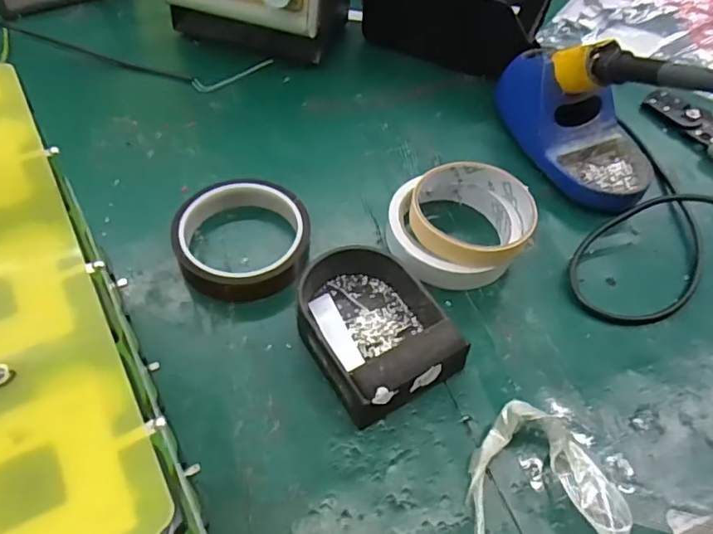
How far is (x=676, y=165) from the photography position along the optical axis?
469mm

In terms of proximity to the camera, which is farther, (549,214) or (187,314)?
(549,214)

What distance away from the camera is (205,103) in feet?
1.606

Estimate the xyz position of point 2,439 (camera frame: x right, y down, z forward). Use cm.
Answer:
(-10.4, 5.1, 16.3)

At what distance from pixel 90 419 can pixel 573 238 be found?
355mm

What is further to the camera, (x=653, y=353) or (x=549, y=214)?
(x=549, y=214)

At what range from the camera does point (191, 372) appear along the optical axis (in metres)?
0.331

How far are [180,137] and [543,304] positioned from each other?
0.313 meters

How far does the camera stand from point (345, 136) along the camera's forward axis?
0.468 m

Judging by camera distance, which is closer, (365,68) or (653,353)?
(653,353)

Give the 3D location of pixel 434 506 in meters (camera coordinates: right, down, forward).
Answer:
(0.041, 0.127, 0.294)

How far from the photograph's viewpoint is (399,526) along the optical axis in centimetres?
28.7

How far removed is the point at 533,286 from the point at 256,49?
32.8 cm

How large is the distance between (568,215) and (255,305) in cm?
24.7

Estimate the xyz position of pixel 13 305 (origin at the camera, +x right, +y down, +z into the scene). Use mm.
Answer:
(-118, 13, 190)

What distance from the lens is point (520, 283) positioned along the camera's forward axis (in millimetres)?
391

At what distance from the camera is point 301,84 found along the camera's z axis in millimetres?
501

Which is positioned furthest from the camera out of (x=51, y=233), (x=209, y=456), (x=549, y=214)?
(x=549, y=214)

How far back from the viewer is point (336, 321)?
1.147 ft

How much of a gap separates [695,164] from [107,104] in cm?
50.1

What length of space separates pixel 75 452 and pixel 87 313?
0.049m

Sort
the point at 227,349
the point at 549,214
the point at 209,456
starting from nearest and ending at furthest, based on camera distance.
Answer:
the point at 209,456 → the point at 227,349 → the point at 549,214

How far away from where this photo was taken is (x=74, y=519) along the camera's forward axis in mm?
152
